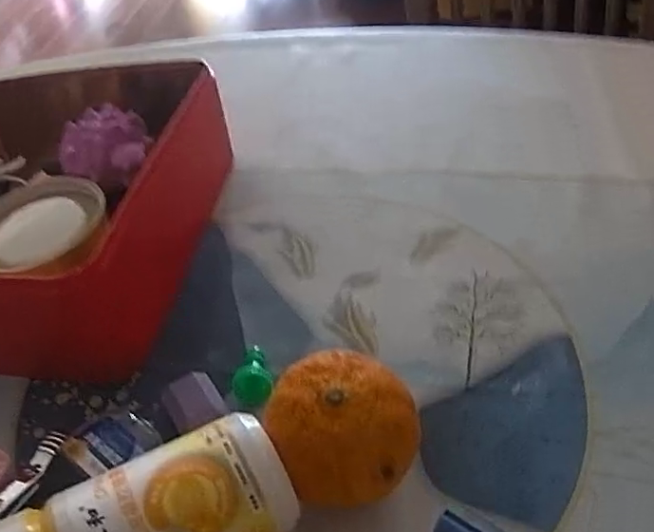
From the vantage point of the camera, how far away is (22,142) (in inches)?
17.21

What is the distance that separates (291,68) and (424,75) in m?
0.095

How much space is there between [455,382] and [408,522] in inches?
2.57

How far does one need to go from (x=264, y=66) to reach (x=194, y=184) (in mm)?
181

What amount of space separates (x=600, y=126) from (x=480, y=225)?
0.127 metres

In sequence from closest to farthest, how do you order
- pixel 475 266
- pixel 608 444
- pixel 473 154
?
pixel 608 444, pixel 475 266, pixel 473 154

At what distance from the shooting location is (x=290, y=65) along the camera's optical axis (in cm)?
49.5

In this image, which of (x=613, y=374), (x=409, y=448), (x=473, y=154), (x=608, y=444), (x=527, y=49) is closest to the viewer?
(x=409, y=448)

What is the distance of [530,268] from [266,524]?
0.594ft

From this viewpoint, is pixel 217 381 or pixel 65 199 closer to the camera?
pixel 217 381

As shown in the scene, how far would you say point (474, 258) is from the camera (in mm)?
334

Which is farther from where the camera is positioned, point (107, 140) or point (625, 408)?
point (107, 140)

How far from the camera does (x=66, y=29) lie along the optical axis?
2685 mm

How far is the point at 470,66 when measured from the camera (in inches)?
18.57

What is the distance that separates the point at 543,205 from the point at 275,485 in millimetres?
220

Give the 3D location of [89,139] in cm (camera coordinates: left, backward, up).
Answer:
(12.3, -35.7, 6.9)

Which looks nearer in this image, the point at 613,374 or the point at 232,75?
the point at 613,374

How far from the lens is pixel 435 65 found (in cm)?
47.7

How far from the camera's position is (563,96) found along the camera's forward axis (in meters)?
0.436

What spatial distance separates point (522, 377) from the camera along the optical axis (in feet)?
0.922

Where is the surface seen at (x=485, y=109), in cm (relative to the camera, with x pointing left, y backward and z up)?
(-10.1, -43.0, 9.8)

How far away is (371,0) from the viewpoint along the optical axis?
250.3 cm

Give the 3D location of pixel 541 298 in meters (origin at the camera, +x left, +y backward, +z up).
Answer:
(-0.098, -0.311, -0.013)
